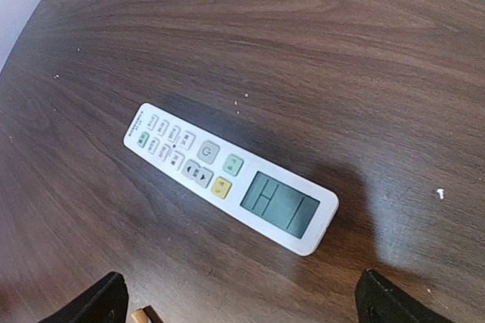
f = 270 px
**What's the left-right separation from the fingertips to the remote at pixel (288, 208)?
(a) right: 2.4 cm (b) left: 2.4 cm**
a

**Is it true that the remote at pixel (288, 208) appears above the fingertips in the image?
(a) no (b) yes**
b

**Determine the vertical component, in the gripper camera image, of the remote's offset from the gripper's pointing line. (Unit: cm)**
up: 0.4 cm

